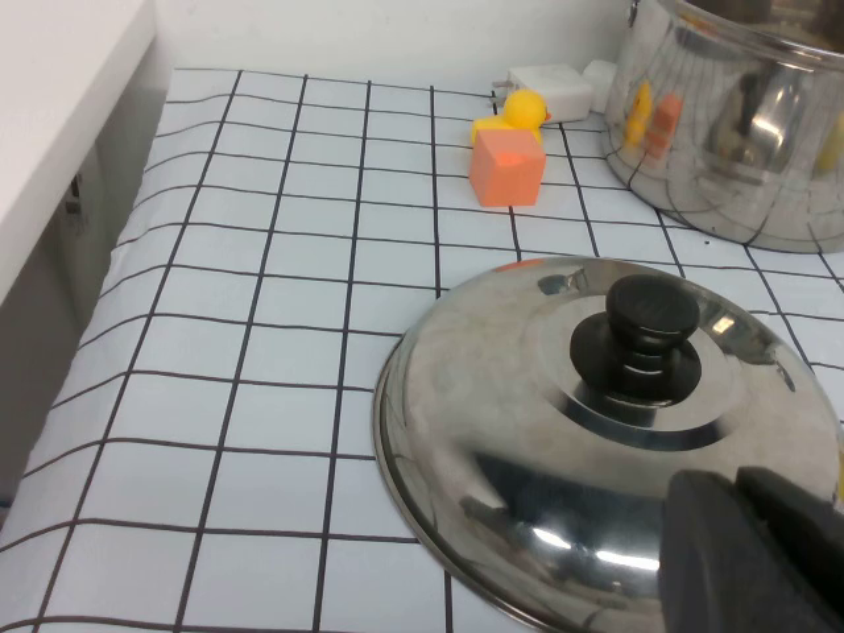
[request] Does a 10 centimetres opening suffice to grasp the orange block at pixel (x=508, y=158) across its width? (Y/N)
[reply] Y
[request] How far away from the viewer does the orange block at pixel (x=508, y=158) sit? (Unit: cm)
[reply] about 48.2 centimetres
